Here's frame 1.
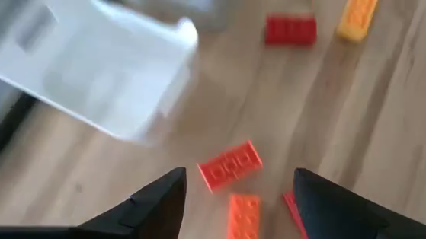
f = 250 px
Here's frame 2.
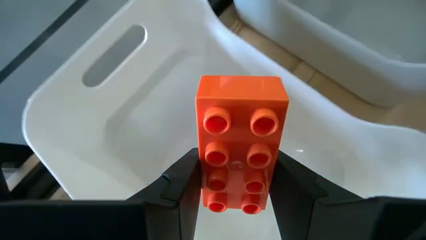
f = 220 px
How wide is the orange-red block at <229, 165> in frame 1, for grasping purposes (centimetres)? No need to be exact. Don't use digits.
three centimetres
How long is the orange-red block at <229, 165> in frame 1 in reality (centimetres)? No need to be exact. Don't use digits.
seven centimetres
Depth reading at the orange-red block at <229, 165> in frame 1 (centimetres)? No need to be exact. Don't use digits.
twenty-seven centimetres
